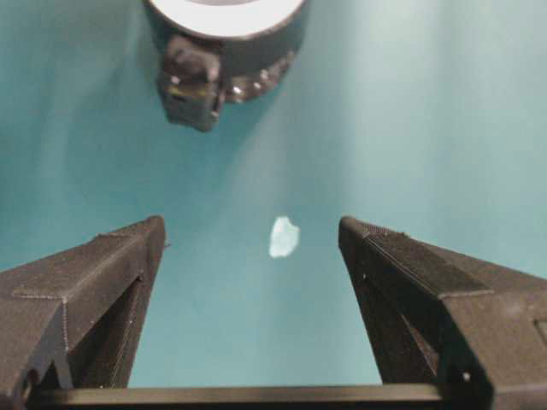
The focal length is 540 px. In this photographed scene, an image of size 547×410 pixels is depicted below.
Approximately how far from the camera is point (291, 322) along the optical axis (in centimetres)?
24.0

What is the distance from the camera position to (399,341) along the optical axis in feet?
0.427

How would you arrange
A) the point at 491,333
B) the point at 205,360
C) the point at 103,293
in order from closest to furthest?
the point at 491,333
the point at 103,293
the point at 205,360

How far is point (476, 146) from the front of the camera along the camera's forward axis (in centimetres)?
26.0

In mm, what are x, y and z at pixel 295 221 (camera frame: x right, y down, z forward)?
(15, 9, 249)

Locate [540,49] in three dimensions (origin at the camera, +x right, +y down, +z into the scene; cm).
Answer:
(14.0, -7.7, 27.4)

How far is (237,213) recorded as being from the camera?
0.249m

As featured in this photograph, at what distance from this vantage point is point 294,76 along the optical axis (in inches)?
10.41

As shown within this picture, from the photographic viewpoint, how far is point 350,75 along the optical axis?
26.5 centimetres

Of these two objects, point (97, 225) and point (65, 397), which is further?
point (97, 225)

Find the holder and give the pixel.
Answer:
[249, 64]

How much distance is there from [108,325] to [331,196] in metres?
0.142

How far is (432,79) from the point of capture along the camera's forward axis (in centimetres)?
26.7

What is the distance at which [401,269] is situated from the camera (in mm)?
115

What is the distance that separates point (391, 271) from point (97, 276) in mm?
63

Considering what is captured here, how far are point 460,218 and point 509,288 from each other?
6.33 inches

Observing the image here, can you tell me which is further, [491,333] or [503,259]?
[503,259]
